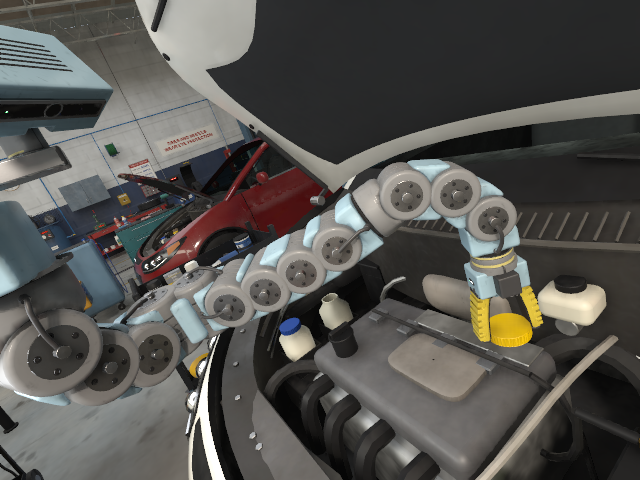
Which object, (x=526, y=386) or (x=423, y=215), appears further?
(x=526, y=386)

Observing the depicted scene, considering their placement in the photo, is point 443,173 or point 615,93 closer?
point 443,173

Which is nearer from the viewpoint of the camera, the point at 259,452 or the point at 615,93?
the point at 615,93

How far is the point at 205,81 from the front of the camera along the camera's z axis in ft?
3.146

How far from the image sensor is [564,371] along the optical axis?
95.5 centimetres

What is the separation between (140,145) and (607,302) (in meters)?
10.482

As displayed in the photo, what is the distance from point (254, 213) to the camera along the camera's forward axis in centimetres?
378.2

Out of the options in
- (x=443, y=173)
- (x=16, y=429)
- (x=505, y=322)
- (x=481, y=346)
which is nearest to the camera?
(x=443, y=173)

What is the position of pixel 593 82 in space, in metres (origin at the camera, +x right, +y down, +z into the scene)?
(0.431, -0.248, 0.539)

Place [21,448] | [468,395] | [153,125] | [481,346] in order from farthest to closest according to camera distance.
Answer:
[153,125], [21,448], [481,346], [468,395]

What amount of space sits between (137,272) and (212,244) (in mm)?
995

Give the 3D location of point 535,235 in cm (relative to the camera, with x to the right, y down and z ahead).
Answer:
(43.1, -0.9, 68.4)

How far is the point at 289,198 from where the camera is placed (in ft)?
13.104

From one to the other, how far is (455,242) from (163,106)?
1044.2cm

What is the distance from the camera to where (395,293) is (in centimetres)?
128.6

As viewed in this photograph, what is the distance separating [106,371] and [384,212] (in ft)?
1.413

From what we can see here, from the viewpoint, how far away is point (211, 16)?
0.678 m

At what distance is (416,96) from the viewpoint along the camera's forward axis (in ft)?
2.435

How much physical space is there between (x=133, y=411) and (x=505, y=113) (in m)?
2.767

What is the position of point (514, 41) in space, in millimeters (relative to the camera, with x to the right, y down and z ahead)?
(297, -303, 522)

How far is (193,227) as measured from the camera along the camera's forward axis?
3522 mm

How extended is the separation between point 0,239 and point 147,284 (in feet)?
5.644

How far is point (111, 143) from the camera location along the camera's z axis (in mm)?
8677
